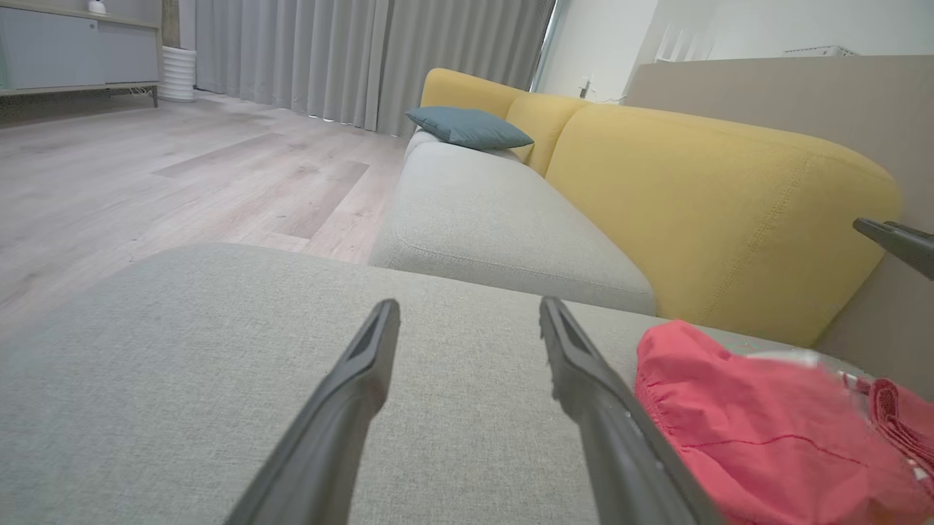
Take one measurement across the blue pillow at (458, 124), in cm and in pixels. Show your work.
Actual span ≈ 64.9 cm
Opposite edges: (406, 113), (532, 141)
Span in pixels = √((532 − 406)² + (141 − 113)²) = 129 px
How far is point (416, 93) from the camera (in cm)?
338.3
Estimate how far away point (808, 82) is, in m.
0.831
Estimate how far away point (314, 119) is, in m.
3.175
